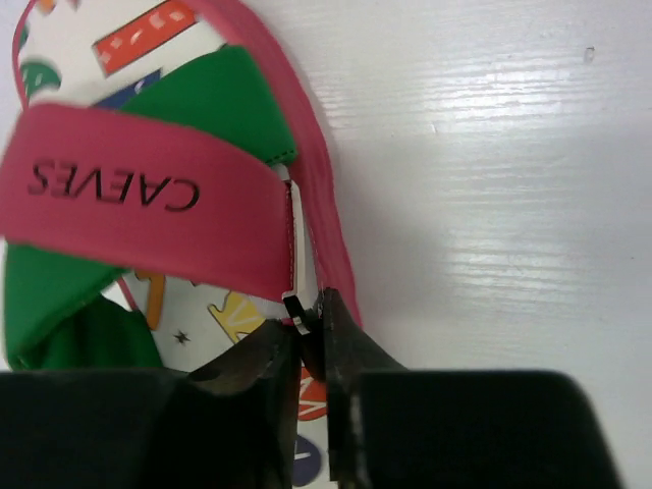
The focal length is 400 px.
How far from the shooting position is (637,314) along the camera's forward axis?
171 millimetres

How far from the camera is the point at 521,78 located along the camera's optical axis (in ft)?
0.521

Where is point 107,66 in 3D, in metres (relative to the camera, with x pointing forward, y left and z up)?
(0.166, 0.092, 0.075)

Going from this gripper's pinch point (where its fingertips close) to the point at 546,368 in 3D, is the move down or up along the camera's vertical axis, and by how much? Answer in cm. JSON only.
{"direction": "down", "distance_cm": 3.6}

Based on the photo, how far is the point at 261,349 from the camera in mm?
90

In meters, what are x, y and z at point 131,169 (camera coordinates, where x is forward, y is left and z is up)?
(0.113, 0.055, 0.022)

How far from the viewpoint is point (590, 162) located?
16.1 centimetres

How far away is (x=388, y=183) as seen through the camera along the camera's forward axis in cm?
17.8

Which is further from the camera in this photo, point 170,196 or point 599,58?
point 599,58

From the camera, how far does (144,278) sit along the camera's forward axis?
16.1 centimetres

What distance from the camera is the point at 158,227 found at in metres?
0.110

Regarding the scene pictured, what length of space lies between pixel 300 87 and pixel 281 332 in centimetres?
11.4

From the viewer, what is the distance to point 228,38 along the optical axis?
15.6 centimetres

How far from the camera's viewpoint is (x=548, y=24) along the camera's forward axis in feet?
0.502

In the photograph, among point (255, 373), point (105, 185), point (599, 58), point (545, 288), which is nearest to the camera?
point (255, 373)

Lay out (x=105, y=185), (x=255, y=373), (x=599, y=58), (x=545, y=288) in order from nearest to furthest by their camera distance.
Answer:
(x=255, y=373) < (x=105, y=185) < (x=599, y=58) < (x=545, y=288)

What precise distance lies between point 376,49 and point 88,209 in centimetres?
12.5

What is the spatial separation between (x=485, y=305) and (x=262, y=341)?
12.3cm

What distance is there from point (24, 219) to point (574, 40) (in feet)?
0.643

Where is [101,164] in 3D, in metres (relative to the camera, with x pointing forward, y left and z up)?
(0.113, 0.064, 0.023)

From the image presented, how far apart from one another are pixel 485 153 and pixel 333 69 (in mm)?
73

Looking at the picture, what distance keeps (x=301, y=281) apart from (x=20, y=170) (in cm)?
8.6

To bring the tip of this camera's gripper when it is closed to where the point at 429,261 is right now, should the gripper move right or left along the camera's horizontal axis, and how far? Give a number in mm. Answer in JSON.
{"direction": "right", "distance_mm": 51}

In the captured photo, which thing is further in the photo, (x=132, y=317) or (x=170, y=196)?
(x=132, y=317)

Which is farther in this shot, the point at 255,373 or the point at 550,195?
the point at 550,195

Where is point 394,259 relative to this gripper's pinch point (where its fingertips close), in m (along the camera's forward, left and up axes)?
(0.036, -0.036, 0.014)

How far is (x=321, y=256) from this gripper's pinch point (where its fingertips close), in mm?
25
